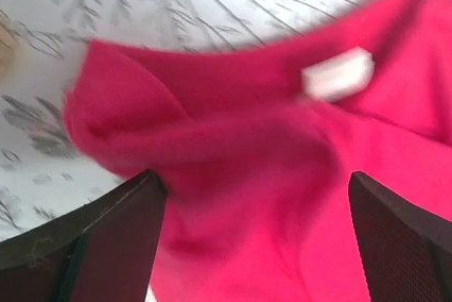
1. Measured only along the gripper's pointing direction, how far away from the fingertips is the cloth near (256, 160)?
Roughly 10 millimeters.
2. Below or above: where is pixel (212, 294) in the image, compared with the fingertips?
In the image, pixel (212, 294) is below the fingertips.
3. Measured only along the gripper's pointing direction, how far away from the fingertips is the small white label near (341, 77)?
Roughly 38 millimeters.
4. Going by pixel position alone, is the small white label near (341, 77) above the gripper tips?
Yes.
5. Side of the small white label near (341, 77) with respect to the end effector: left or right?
It's right for the small white label near (341, 77).
